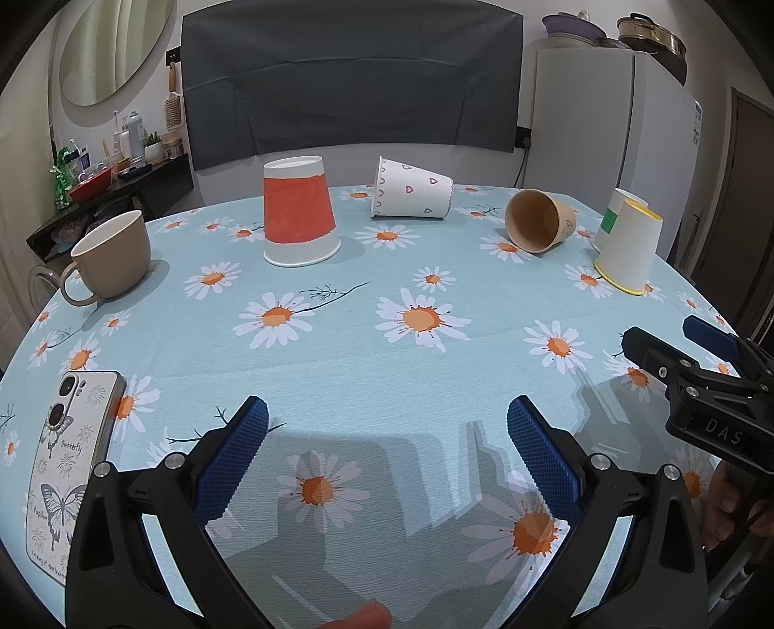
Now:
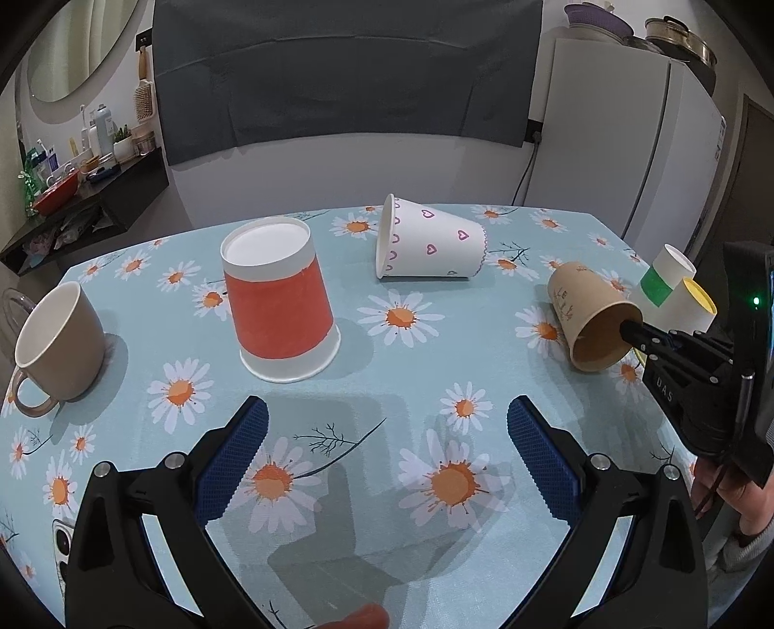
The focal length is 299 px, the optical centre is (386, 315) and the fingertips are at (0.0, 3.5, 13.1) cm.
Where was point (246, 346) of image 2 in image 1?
[270, 235]
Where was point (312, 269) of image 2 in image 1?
[322, 179]
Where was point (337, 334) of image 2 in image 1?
[338, 241]
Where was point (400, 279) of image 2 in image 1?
[388, 218]
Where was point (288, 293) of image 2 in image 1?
[304, 189]
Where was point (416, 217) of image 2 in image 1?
[398, 168]
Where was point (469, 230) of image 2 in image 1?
[438, 178]
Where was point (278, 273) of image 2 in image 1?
[299, 174]
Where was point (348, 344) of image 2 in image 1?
[346, 247]
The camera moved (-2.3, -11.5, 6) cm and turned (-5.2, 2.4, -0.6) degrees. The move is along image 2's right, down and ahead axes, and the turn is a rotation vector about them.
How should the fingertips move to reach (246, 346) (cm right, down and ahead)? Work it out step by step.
Match in image 1: (270, 235)
Lens distortion: too large to triangulate
Depth by eye ~ 17.8 cm
Right of the camera ~ -9.0 cm
Down from the camera ~ 2.0 cm
Offset = (right, down, depth) - fingertips = (-9.0, 2.0, 17.8) - (0.0, 3.5, 13.1) = (-9.0, -1.5, 4.7) cm
Between the fingers? no
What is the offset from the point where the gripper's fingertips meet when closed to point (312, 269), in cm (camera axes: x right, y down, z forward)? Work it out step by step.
Match in image 1: (322, 179)
Lens distortion: too large to triangulate
Depth by eye ~ 16.3 cm
Right of the camera = (x - centre x) * depth / focal length = (312 - 386) * 16.3 / 299 = -4.0 cm
Down from the camera = (y - centre y) * depth / focal length = (269 - 315) * 16.3 / 299 = -2.5 cm
Offset = (right, down, depth) - fingertips = (-4.0, -2.5, 16.3) - (0.0, 3.5, 13.1) = (-4.0, -6.0, 3.2) cm
Between the fingers? no
